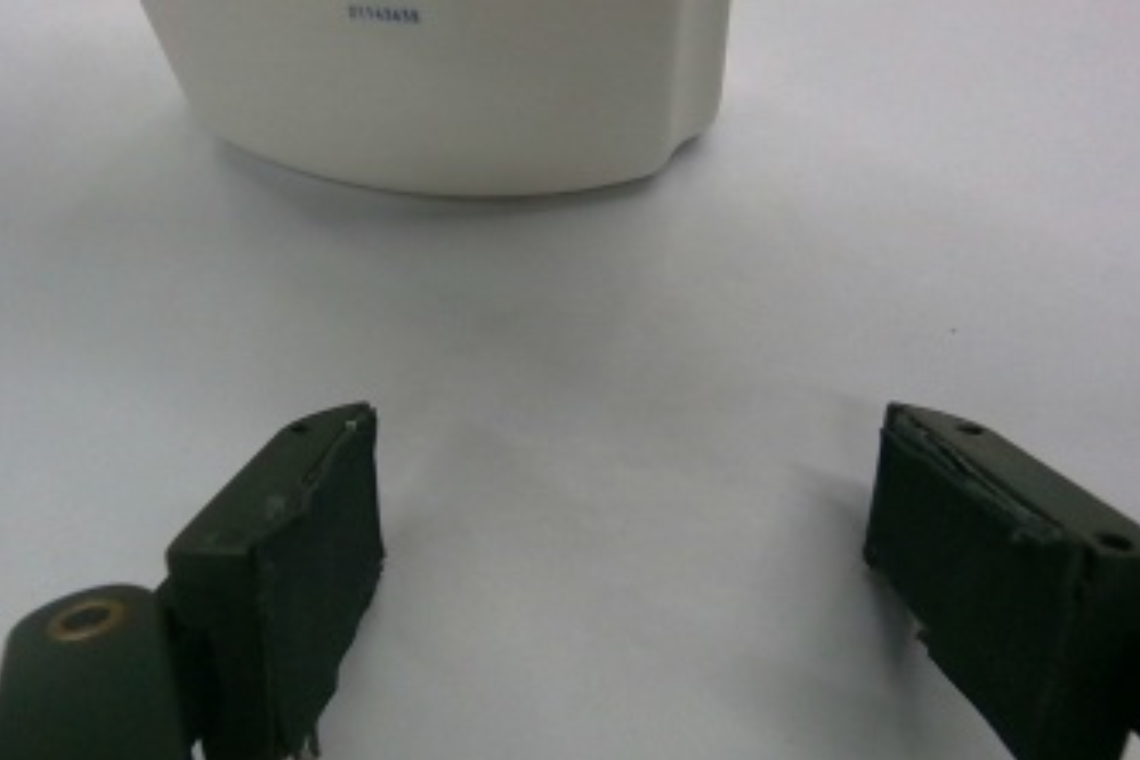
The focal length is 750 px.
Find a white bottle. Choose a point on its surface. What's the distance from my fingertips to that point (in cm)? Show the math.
Where the fingertips would meet: at (618, 453), depth ≈ 11.2 cm
White bottle: at (463, 97), depth ≈ 11.5 cm
Ahead = object depth − fingertip depth = 11.5 − 11.2 = 0.3 cm
Right of the fingertips ≈ -2.4 cm
Down from the fingertips ≈ -5.5 cm
Straight-line distance = √(ahead² + right² + down²) = √(0.3² + (-2.4)² + (-5.5)²) = 6.0 cm
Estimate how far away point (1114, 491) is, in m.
0.109
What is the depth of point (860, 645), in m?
0.099
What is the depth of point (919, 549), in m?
0.081
